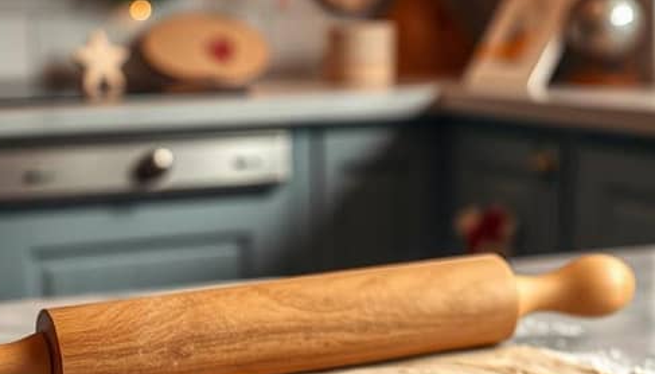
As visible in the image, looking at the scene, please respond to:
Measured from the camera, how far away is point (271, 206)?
260cm

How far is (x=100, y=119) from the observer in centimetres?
238

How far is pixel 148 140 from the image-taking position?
2.44 m

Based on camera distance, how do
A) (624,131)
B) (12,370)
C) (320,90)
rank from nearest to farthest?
(12,370) < (624,131) < (320,90)

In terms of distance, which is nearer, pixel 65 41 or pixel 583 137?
pixel 583 137

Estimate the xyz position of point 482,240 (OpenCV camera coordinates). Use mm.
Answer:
(314, 108, 2686)

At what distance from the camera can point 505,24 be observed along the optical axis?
9.40 ft

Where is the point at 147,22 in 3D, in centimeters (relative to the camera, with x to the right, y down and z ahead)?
(-41, -38, 308)

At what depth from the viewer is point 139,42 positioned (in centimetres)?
306

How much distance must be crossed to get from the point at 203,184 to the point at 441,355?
1515 millimetres

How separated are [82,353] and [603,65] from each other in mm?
2106

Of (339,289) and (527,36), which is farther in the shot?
(527,36)

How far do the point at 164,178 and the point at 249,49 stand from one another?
1.79 ft

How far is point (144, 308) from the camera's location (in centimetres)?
93

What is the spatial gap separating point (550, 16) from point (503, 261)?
1790mm

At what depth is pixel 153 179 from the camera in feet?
8.02

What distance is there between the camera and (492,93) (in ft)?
8.72

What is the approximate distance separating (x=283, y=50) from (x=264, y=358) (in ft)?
7.62

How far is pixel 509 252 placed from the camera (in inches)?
104

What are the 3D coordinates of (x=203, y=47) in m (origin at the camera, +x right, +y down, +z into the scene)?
(-0.27, -0.30, 2.89)

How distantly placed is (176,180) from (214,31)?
0.58 metres

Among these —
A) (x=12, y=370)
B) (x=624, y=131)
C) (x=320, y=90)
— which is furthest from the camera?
(x=320, y=90)

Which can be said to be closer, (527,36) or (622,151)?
(622,151)
